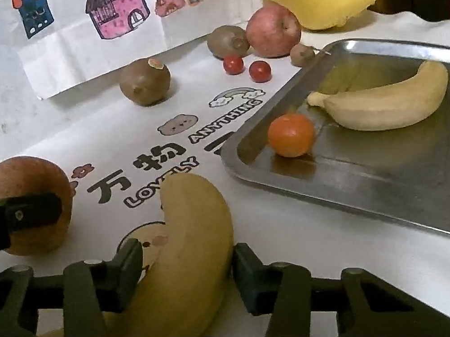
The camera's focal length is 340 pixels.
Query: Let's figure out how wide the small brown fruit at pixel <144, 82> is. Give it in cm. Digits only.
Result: 6
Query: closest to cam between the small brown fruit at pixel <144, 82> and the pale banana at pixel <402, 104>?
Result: pale banana
